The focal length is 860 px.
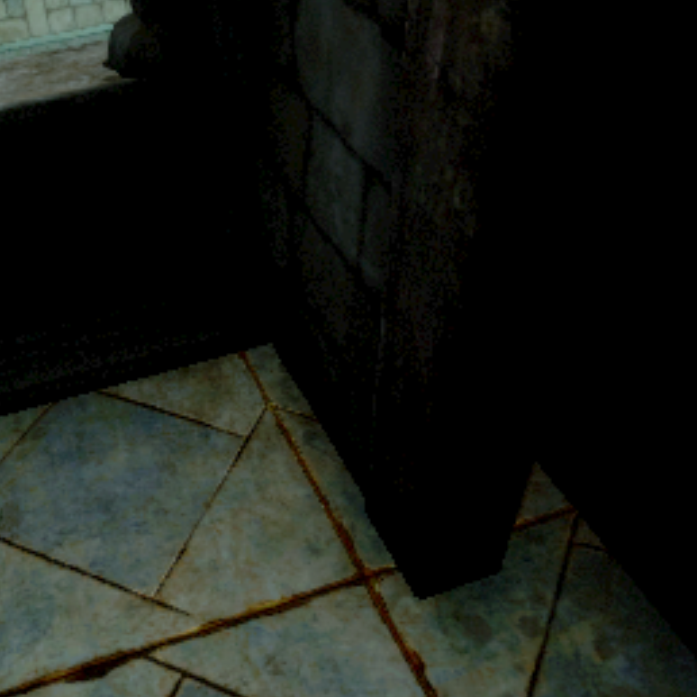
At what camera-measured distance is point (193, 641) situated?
216 centimetres

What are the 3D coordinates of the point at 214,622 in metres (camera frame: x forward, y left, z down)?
(2.21, 0.36, 0.74)

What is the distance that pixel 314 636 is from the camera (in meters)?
2.20

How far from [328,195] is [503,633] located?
3.95 ft

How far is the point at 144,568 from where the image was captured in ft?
7.62

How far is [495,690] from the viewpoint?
212 centimetres

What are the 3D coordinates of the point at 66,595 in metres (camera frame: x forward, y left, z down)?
(2.24, 0.78, 0.69)

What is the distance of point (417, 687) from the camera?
211 cm

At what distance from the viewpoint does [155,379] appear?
291 centimetres

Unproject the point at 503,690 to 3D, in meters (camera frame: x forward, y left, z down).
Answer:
(2.12, -0.37, 0.85)

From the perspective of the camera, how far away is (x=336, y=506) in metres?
2.53

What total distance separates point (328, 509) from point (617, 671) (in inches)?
33.8

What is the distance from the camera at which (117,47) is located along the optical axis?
8.42 ft

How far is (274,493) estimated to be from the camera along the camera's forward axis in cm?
256
